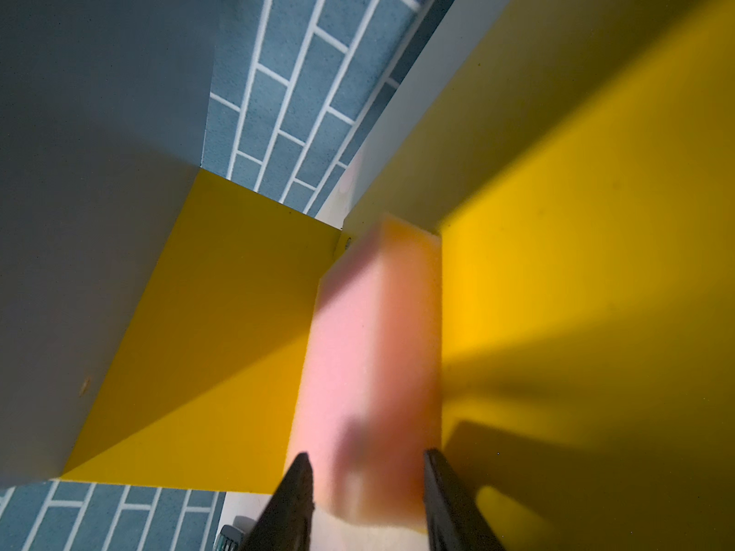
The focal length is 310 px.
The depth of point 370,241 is 0.123 m.
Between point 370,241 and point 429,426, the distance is 0.065 m.
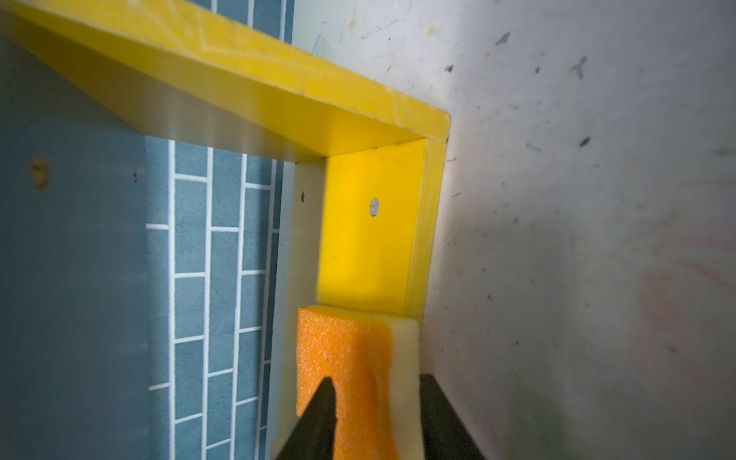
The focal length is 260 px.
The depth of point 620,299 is 0.066 m.
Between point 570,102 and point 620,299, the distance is 0.053 m.
